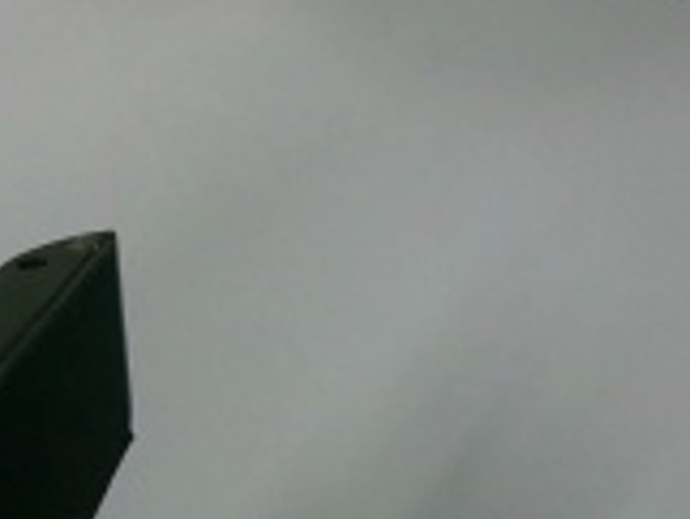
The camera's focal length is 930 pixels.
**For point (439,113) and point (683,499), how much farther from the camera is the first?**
5.4 centimeters

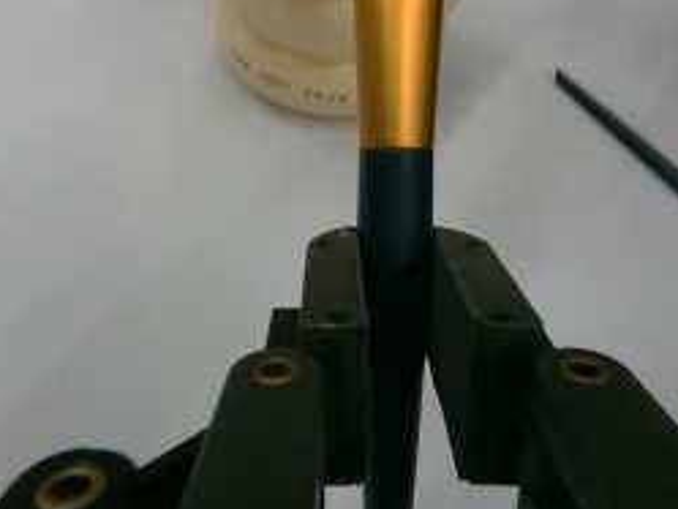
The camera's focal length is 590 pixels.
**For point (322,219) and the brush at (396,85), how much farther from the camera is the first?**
15.2 centimeters

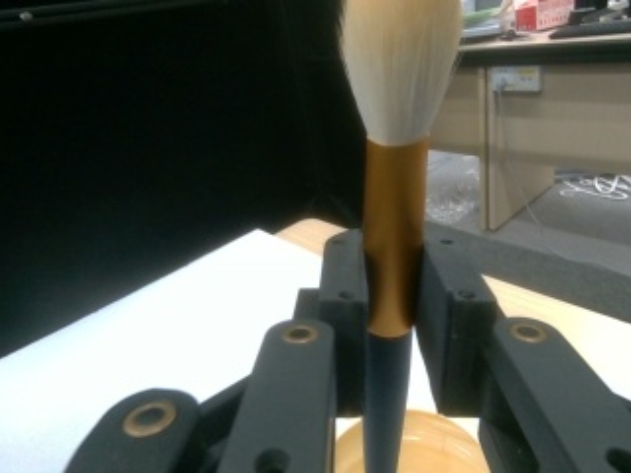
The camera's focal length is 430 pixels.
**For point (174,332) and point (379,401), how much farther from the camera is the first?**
37.5 centimeters

